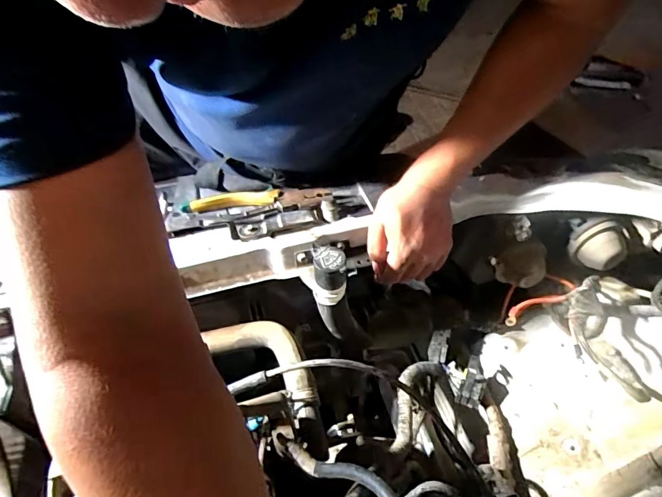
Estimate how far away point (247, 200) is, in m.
0.547
